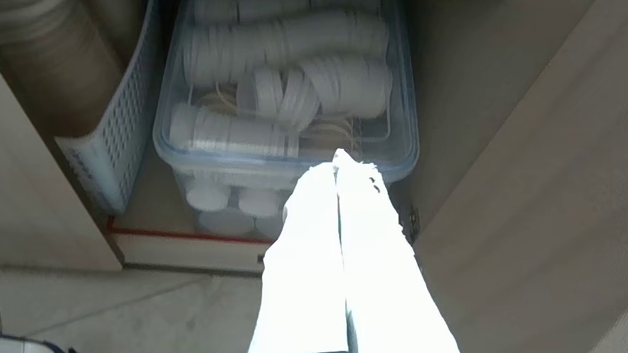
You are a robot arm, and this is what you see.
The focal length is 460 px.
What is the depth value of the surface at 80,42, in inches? 19.7
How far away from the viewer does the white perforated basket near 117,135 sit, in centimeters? 57.1
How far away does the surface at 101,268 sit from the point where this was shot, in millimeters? 635
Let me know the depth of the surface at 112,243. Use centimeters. 58.2
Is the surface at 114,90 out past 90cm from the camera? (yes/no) no
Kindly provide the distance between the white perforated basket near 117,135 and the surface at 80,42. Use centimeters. 12.0
